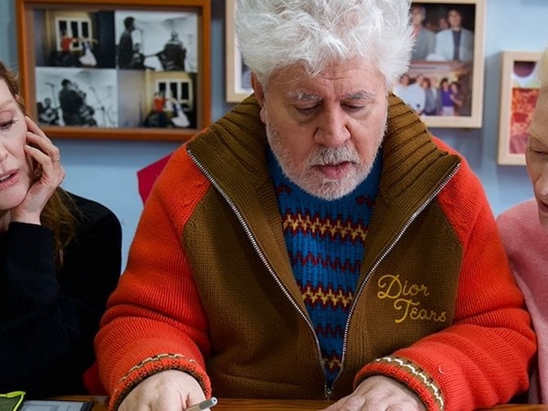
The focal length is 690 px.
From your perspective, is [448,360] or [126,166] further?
[126,166]

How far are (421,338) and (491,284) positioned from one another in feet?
0.46

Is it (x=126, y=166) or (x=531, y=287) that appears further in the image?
(x=126, y=166)

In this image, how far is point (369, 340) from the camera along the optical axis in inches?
43.7

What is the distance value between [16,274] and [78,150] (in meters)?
0.85

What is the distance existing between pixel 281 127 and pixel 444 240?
1.03ft

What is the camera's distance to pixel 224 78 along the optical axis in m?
1.90

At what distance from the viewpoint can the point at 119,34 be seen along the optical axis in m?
1.85

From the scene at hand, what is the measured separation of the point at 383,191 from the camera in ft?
3.67

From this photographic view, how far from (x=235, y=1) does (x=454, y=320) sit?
1.07 meters

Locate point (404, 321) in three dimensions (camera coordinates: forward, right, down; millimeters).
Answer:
(1134, 213, 189)

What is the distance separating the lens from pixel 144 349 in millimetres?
1002

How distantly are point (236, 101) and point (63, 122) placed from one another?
1.58 ft

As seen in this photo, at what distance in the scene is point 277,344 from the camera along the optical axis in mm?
1138

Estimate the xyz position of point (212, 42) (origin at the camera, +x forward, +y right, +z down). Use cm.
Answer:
(189, -17, -45)

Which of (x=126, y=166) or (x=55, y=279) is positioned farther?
(x=126, y=166)

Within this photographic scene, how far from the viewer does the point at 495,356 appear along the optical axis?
1057mm

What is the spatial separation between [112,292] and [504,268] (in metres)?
0.69

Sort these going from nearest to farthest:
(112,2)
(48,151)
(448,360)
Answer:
(448,360) → (48,151) → (112,2)

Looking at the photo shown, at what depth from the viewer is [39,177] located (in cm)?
120

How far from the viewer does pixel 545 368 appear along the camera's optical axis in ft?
3.65

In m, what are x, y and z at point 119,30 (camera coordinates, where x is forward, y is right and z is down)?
(1.85, -0.42, -0.47)

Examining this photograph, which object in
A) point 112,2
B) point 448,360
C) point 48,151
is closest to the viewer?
point 448,360
